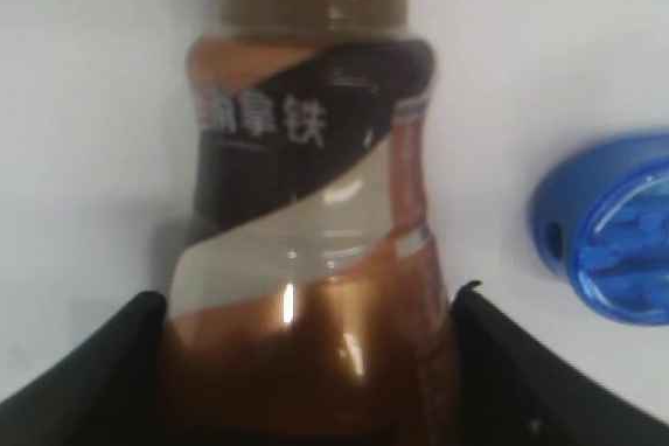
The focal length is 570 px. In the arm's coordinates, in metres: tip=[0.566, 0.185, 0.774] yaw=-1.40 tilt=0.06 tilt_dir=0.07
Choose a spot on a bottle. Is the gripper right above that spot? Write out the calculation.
Bottle: at (311, 357)
Spot straight below the gripper: (307, 303)
Gap right in the picture: about -0.001 m
Gap up in the picture: about 0.020 m, after correcting for the viewing angle (in raw pixels, the point is below the landing spot)
Picture right, in the arm's axes = (cos(yaw), sin(yaw)) = (cos(-1.40), sin(-1.40)) = (0.170, -0.985)
Picture up, in the arm's axes = (-sin(yaw), cos(yaw)) = (0.985, 0.170)
Move = gap right * picture right + gap up * picture up = -0.001 * (0.170, -0.985) + 0.020 * (0.985, 0.170) = (0.020, 0.004) m
Target = tip + move = (0.566, 0.185) + (0.020, 0.004) = (0.586, 0.189) m
Distance to move = sqrt(0.020^2 + 0.004^2) = 0.02040 m
Lined up (within 0.02 m)? 0.02040 >= 0.02, so no
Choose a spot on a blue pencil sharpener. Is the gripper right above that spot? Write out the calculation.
Blue pencil sharpener: at (601, 207)
Spot straight below the gripper: (307, 303)
Gap right in the picture: about 0.055 m
Gap up in the picture: about 0.029 m
Picture right, in the arm's axes = (cos(yaw), sin(yaw)) = (cos(-1.40), sin(-1.40)) = (0.170, -0.985)
Picture up, in the arm's axes = (-sin(yaw), cos(yaw)) = (0.985, 0.170)
Move = gap right * picture right + gap up * picture up = 0.055 * (0.170, -0.985) + 0.029 * (0.985, 0.170) = (0.038, -0.049) m
Target = tip + move = (0.566, 0.185) + (0.038, -0.049) = (0.604, 0.136) m
Distance to move = sqrt(0.038^2 + (-0.049)^2) = 0.062 m
Lined up (within 0.02 m)? 0.062 >= 0.02, so no
